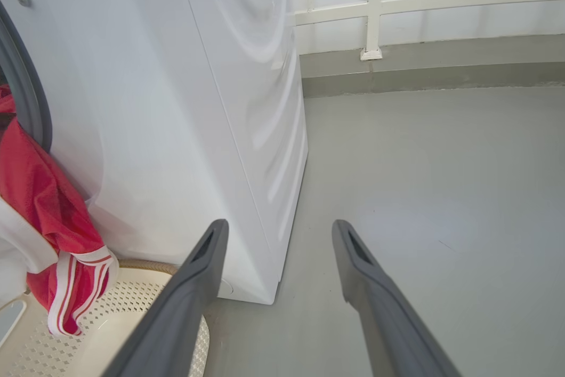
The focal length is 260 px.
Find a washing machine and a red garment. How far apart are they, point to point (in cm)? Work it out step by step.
Washing machine: at (152, 77), depth ≈ 16.7 cm
Red garment: at (17, 169), depth ≈ 24.7 cm
Difference in the image plane ≈ 17.8 cm
Depth difference = 24.7 - 16.7 = 8.0 cm
Straight-line distance = √(difference in the image plane² + depth difference²) = √(17.8² + 8.0²) = 19.5 cm
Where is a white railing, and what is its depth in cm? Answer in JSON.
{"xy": [370, 9], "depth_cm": 85.0}
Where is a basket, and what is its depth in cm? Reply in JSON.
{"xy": [33, 353], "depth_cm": 38.7}
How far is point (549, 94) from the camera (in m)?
0.73
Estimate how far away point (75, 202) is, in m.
0.29
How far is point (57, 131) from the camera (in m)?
0.25
